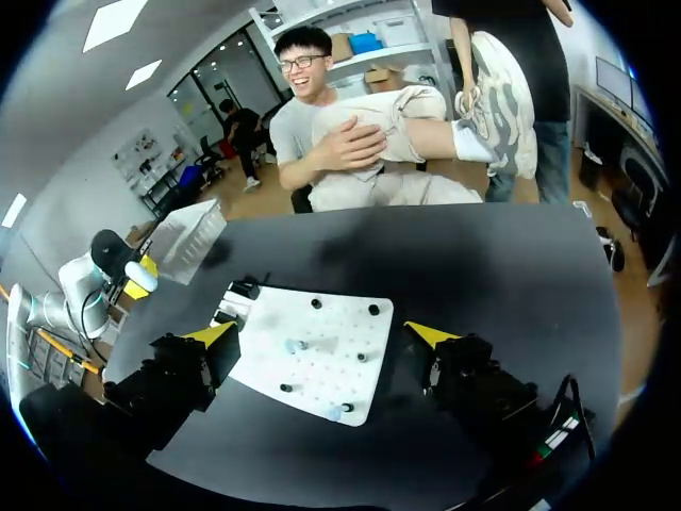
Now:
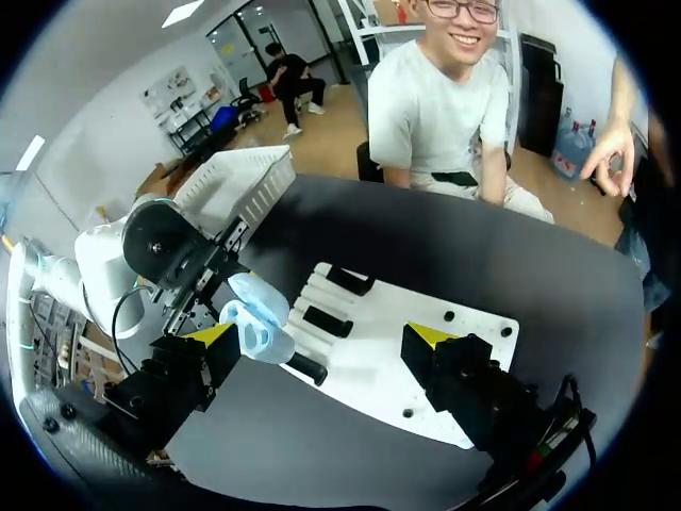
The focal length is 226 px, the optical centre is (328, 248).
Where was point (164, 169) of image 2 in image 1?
[139, 232]
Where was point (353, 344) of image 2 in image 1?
[249, 337]
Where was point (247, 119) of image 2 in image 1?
[211, 177]
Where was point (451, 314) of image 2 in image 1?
[317, 302]
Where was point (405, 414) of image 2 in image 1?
[283, 389]
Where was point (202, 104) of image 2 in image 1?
[169, 166]
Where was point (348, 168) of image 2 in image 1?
hidden
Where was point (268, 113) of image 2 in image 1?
[231, 169]
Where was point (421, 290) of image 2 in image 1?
[300, 289]
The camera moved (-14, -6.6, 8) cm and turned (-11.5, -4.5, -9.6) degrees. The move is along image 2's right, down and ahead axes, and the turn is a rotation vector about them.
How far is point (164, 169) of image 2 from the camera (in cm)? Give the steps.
In image 1: (139, 232)
Lens distortion: too large to triangulate
Estimated depth ≈ 228.0 cm
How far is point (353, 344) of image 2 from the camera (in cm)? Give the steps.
In image 1: (249, 337)
Lens distortion: too large to triangulate
Estimated depth ≈ 25.3 cm
